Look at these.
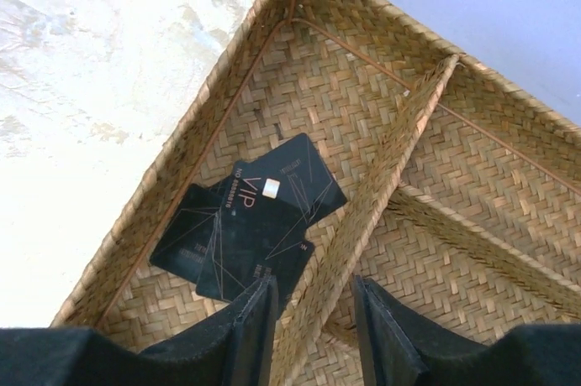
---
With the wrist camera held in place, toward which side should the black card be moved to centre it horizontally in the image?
Right.
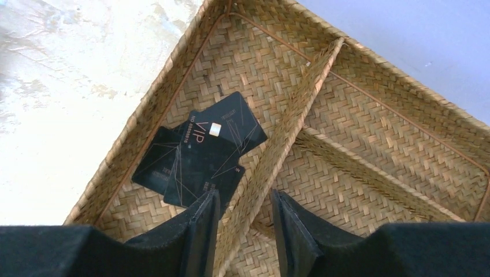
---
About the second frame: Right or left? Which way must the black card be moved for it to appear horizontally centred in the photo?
Right.
